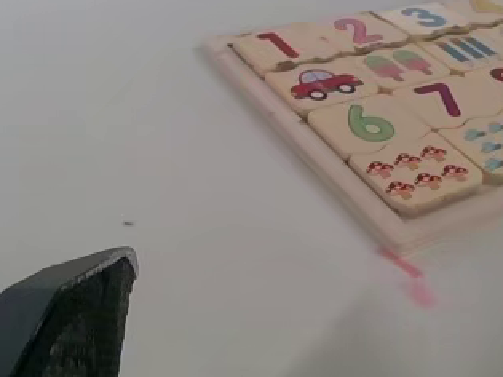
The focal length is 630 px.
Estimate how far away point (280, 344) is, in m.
0.147
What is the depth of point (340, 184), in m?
0.194
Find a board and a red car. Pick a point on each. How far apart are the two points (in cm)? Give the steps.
Board: at (430, 152), depth ≈ 20.6 cm
Red car: at (316, 82), depth ≈ 23.4 cm
Gap in the image plane ≈ 4.6 cm
Depth gap = 23.4 - 20.6 = 2.8 cm
Distance = sqrt(gap in the image plane^2 + depth gap^2) = sqrt(4.6^2 + 2.8^2) = 5.4 cm
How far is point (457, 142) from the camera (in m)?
0.212
